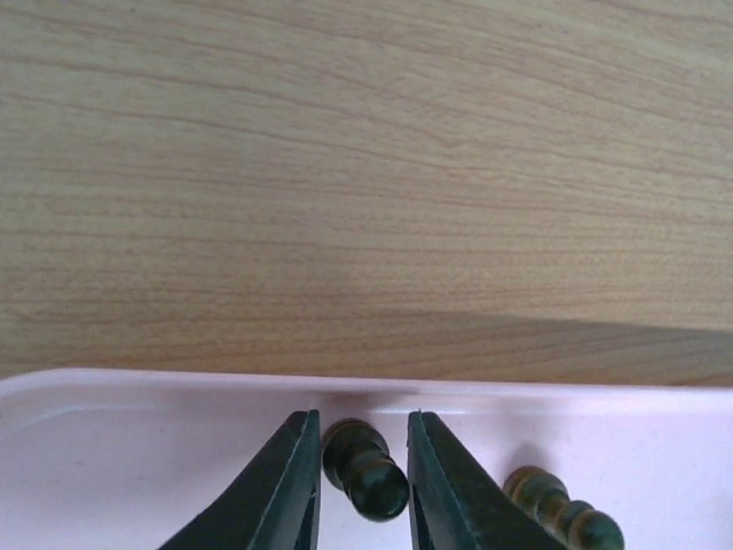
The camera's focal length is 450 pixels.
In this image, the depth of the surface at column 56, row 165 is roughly 3.8 in.
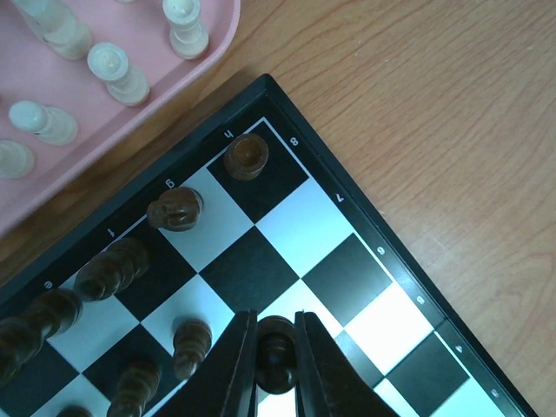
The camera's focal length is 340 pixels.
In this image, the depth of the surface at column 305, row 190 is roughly 5.8 in.
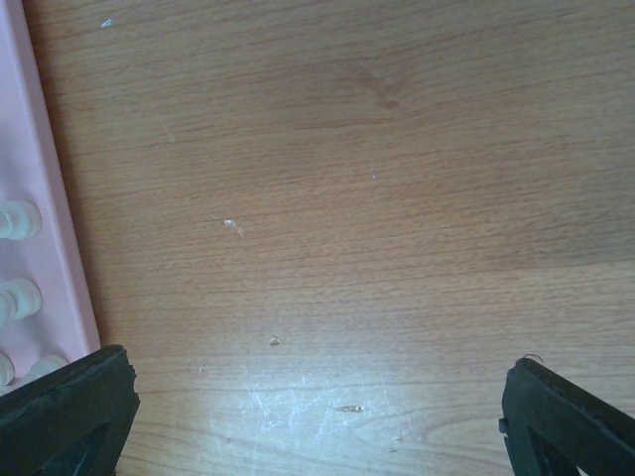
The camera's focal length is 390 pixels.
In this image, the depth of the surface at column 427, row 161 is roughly 4.8 in.
